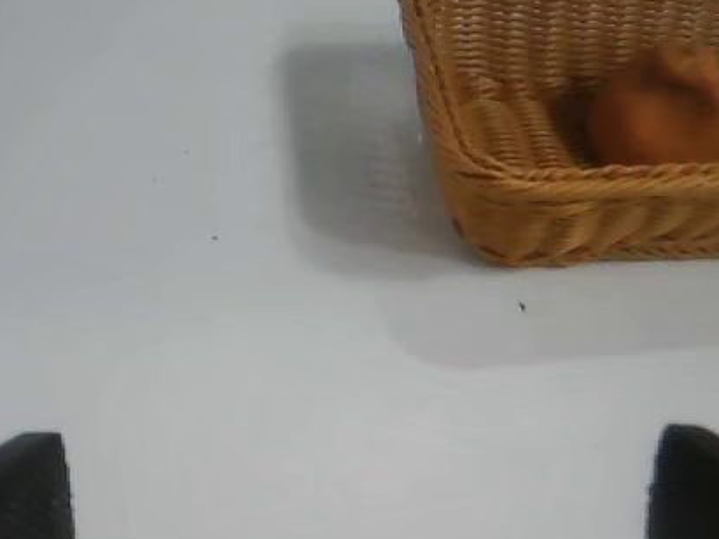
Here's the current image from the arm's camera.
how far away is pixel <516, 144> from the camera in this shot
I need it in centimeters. 52.8 centimetres.
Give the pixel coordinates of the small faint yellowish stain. No small faint yellowish stain in view.
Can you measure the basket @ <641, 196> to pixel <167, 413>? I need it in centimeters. 23.5 centimetres.
